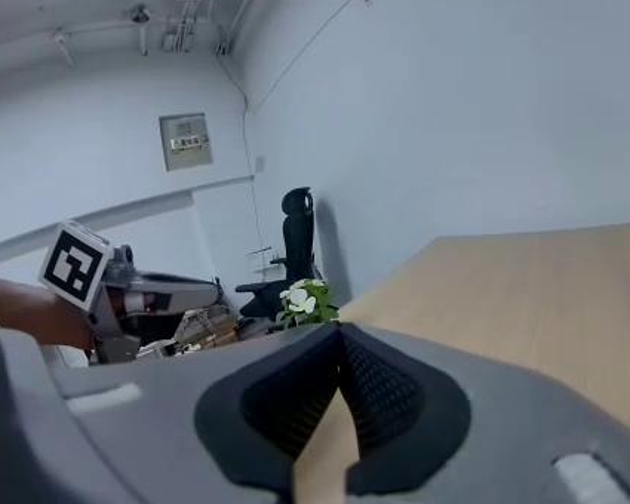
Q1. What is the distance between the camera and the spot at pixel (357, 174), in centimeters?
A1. The camera is 120.7 centimeters from the spot at pixel (357, 174).

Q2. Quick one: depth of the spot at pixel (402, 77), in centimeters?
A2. 77.5 centimeters.

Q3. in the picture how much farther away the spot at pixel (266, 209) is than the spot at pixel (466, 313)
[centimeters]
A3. Just about 187.4 centimeters.

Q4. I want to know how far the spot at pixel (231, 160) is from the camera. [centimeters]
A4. That's 206.8 centimeters.

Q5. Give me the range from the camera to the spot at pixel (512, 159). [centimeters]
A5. I'd estimate 58.4 centimeters.

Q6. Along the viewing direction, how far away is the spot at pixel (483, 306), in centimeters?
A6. About 38.9 centimeters from the camera.

